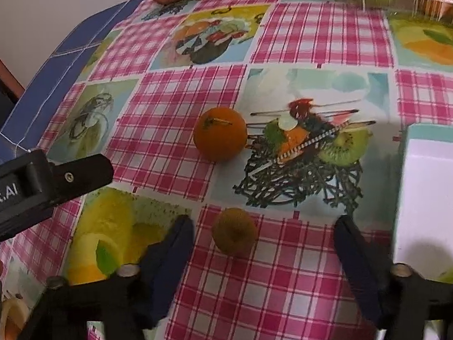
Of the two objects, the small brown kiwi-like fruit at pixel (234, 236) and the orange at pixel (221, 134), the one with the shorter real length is the small brown kiwi-like fruit.
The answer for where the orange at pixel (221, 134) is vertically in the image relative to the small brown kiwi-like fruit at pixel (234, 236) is up.
